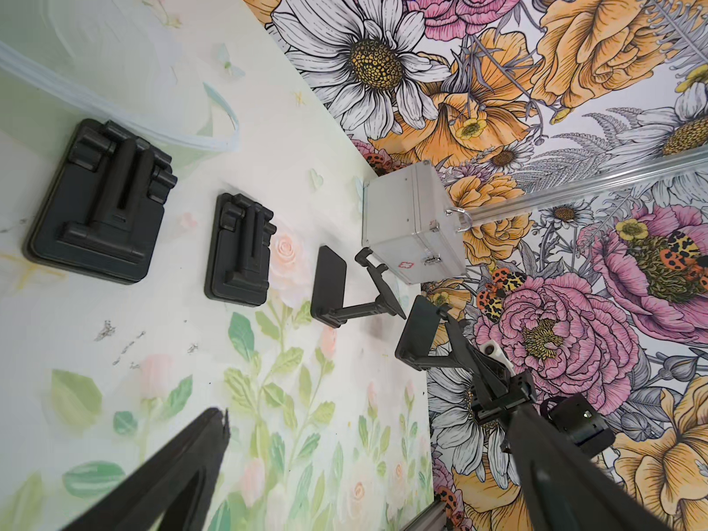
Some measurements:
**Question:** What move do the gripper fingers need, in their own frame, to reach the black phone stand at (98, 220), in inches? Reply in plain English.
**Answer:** 7.7 in left, 0.5 in up and 5.5 in forward in the hand's frame.

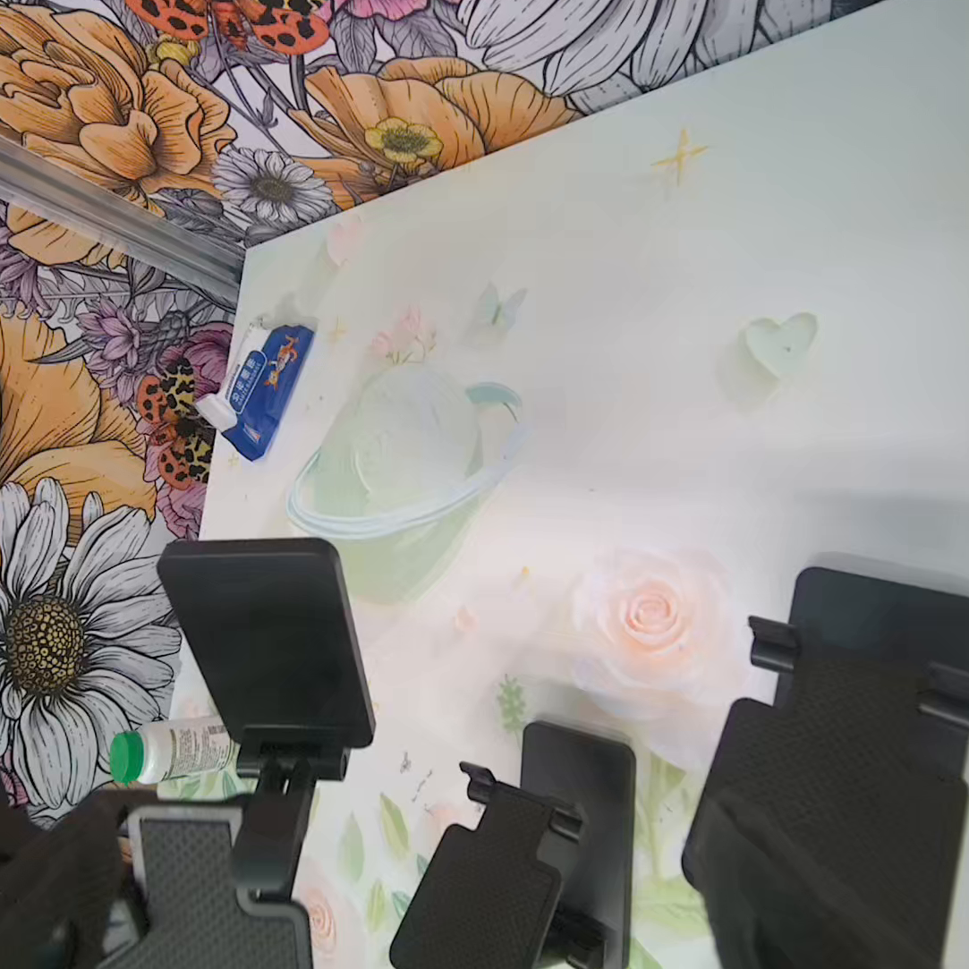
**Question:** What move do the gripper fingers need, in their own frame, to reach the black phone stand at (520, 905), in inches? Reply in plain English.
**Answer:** 2.1 in right, 8.1 in down and 4.2 in forward in the hand's frame.

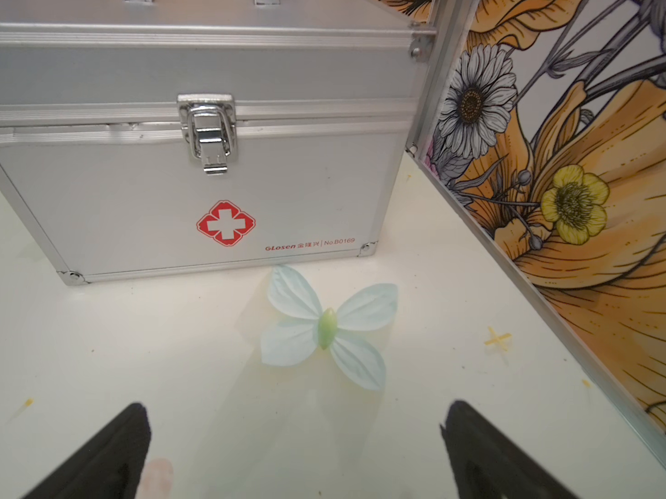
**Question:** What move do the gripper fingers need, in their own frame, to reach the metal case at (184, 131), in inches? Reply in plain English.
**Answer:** 2.6 in left, 2.4 in up and 4.6 in forward in the hand's frame.

